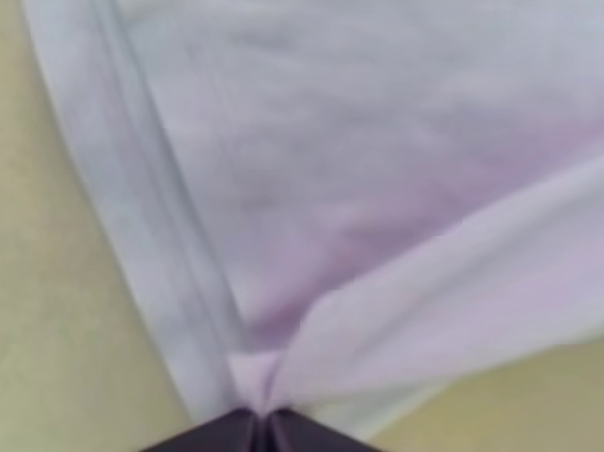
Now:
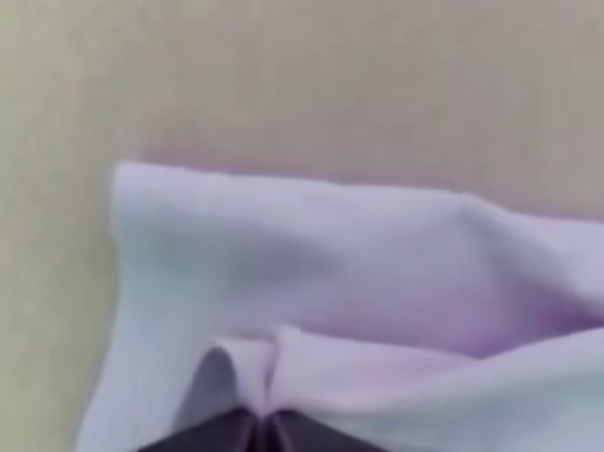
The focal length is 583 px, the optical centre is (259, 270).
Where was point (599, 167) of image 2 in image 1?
out of view
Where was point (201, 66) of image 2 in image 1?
out of view
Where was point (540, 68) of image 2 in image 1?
out of view
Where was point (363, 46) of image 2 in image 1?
out of view
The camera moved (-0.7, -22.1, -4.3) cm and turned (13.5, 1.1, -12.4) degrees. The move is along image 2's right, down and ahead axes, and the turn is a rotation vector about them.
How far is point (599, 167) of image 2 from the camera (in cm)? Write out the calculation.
In image 1: out of view, so can't triangulate
Depth ≈ 16.2 cm
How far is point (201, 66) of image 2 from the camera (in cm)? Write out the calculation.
In image 1: out of view, so can't triangulate
Depth ≈ 14.7 cm
